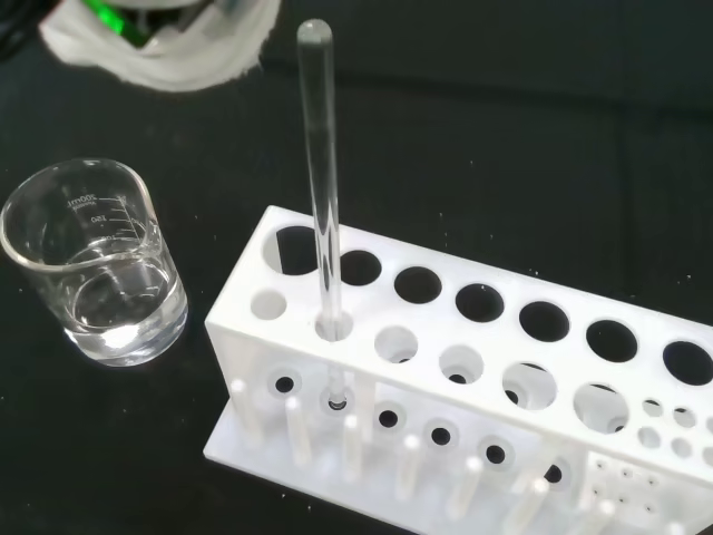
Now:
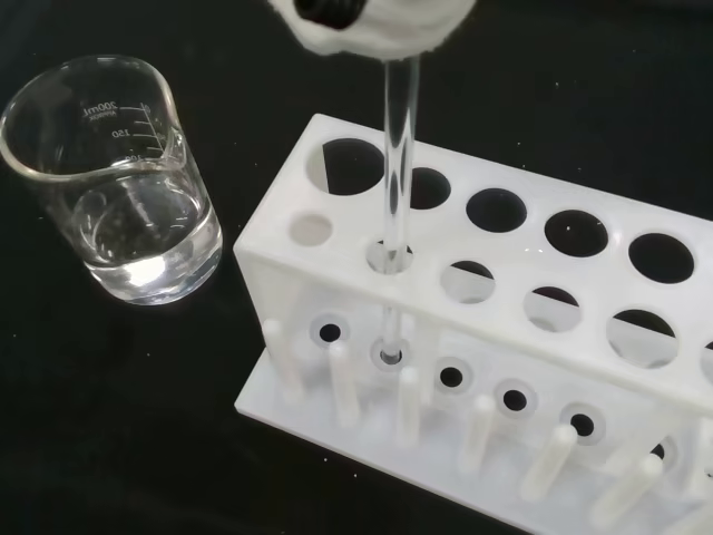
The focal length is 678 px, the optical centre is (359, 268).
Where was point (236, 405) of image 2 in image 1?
[204, 452]
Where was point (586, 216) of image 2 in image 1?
[487, 288]
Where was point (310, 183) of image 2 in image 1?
[266, 265]
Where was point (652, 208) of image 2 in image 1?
[537, 282]
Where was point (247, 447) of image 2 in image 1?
[215, 488]
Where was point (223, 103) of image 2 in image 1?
[183, 180]
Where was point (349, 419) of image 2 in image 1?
[303, 459]
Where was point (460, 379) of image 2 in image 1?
[396, 420]
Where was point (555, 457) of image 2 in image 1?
[469, 483]
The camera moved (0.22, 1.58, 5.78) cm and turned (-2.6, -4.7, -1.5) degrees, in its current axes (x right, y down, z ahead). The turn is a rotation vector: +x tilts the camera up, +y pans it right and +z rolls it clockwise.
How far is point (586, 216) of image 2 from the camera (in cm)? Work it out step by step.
Same point in image 1: (487, 288)
Lens distortion: small
With the camera's turn undone = (487, 288) rotated by (2.6, 4.7, 1.5) degrees = (545, 261)
Disparity in y = 261 − 216 = 45 px
Pixels from centre = 261 − 268 = -7 px
Depth = (focal length × move down − pixels from centre × move ahead) / disparity = (678 × 1.58 − (-7) × 5.78) / 45 = (1071.24 − (-40.46)) / 45 = 1111.7 / 45 = 24.7 cm
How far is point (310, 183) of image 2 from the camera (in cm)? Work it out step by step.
Same point in image 1: (266, 265)
Lens distortion: small
With the camera's turn undone = (266, 265) rotated by (2.6, 4.7, 1.5) degrees = (323, 233)
Disparity in y = 233 − 183 = 50 px
Pixels from centre = 233 − 268 = -35 px
Depth = (focal length × move down − pixels from centre × move ahead) / disparity = (678 × 1.58 − (-35) × 5.78) / 50 = (1071.24 − (-202.3)) / 50 = 1273.54 / 50 = 25.5 cm
